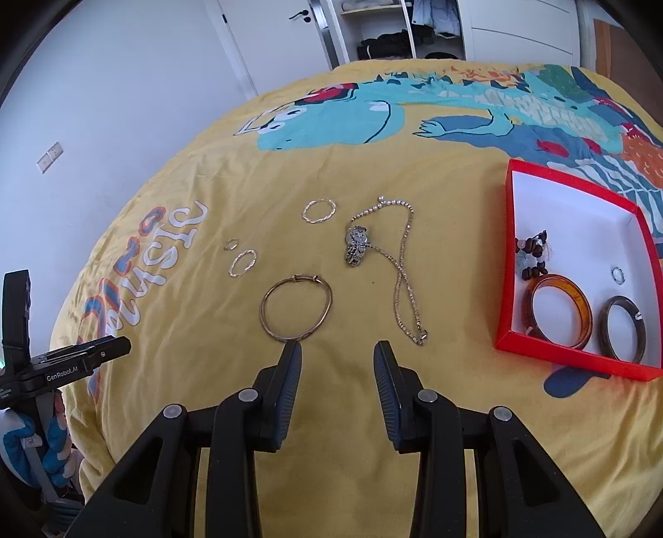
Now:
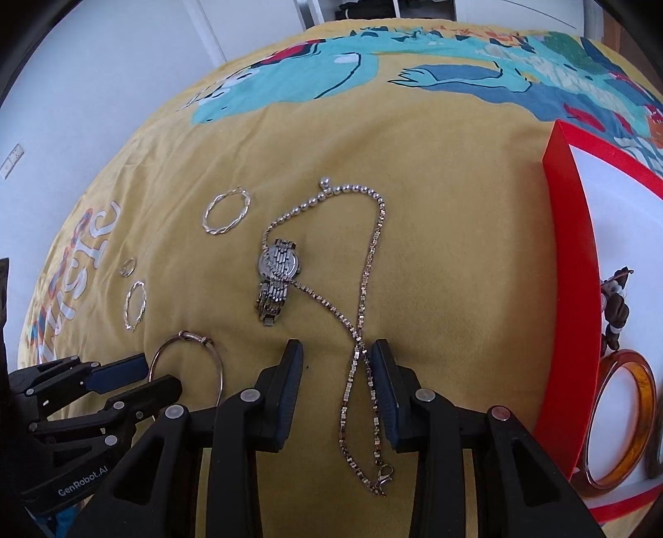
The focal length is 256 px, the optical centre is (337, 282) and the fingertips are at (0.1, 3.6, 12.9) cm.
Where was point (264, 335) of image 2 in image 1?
[352, 272]
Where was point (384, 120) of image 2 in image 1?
[413, 163]
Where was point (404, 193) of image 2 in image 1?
[423, 205]
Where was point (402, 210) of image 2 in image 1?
[422, 214]
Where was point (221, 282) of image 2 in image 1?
[323, 247]
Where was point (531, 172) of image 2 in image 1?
[495, 190]
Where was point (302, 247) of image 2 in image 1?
[370, 230]
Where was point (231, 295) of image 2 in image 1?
[330, 253]
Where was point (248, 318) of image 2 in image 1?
[341, 264]
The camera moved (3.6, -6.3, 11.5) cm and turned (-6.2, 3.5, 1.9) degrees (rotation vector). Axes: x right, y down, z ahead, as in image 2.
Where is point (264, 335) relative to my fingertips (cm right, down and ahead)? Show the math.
In image 1: (352, 272)
Lens distortion: small
Corrected for the turn = (352, 272) rotated by (6.2, -3.5, -1.9) degrees = (336, 244)
Shift in y = 244 − 335 = -91 px
Pixels from centre = 244 − 282 = -38 px
Depth = (focal length × move down − pixels from centre × move ahead) / shift = (256 × (-6.3) − (-38) × 11.5) / (-91) = (-1612.8 − (-437)) / (-91) = -1175.8 / (-91) = 12.9 cm
Right of the camera ≈ -3.8 cm
Down from the camera ≈ 2.8 cm
From the fingertips = (right, down, depth) − fingertips = (-3.8, 2.8, 12.9) − (0.1, 3.6, 12.9) = (-3.9, -0.8, 0.0) cm
Between the fingers? maybe
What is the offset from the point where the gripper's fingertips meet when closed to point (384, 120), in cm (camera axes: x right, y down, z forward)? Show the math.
In image 1: (413, 163)
Lens distortion: too large to triangulate
Depth ≈ 17.0 cm
Right of the camera ≈ 3.7 cm
Down from the camera ≈ -12.8 cm
From the fingertips = (right, down, depth) − fingertips = (3.7, -12.8, 17.0) − (0.1, 3.6, 12.9) = (3.6, -16.4, 4.1) cm
Between the fingers? no
